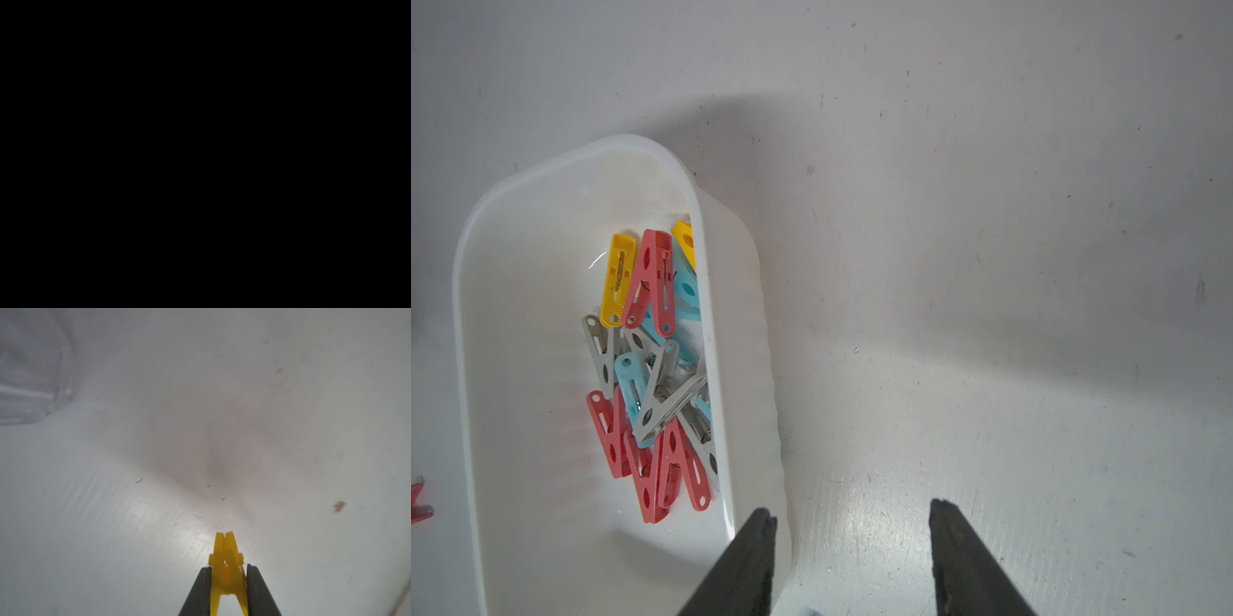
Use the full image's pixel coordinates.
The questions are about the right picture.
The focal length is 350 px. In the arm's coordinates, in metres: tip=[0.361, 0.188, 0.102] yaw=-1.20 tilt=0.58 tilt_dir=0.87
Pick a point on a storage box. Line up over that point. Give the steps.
Storage box: at (467, 320)
Spot straight below the gripper: (874, 428)
Gap right in the image ≈ -0.210 m
Gap up in the image ≈ 0.050 m
Image right, in the arm's axes = (cos(yaw), sin(yaw)) = (cos(-1.20), sin(-1.20)) = (0.362, -0.932)
Image up, in the arm's axes = (-sin(yaw), cos(yaw)) = (0.932, 0.362)
Move = gap right × image right + gap up × image up = -0.210 × (0.362, -0.932) + 0.050 × (0.932, 0.362) = (-0.029, 0.214) m
Goal = tip + move = (0.361, 0.188) + (-0.029, 0.214) = (0.332, 0.402) m
Distance to move = √((-0.029)² + 0.214²) = 0.216 m
Lined up already (within 0.02 m)? 0.216 ≥ 0.02, so no
